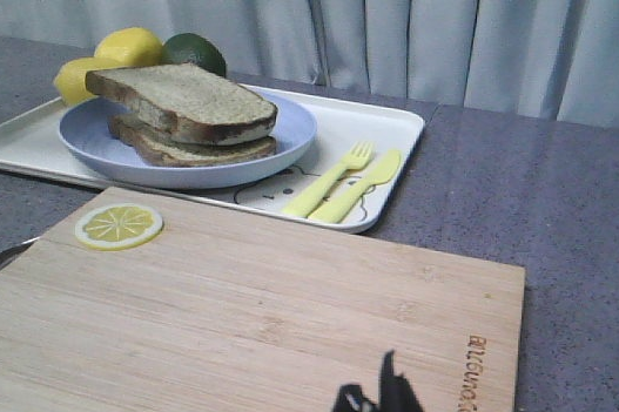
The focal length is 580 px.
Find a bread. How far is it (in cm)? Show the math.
Pixel: (193, 105)
Opposite edges: (109, 69), (262, 137)
Apparent size = √((262 - 109)² + (137 - 69)²) = 167 px
Actual size ≈ 14.6 cm
Depth = focal length × actual size / apparent size = 580 × 14.6 / 167 = 50.7 cm
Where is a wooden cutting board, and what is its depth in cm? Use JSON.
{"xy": [172, 369], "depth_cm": 31.1}
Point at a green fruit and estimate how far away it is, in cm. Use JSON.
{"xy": [184, 47], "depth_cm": 62.8}
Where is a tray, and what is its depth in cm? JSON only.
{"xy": [28, 147], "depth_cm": 54.5}
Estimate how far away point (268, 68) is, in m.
0.767
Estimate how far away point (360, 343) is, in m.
0.334
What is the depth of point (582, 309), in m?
0.402
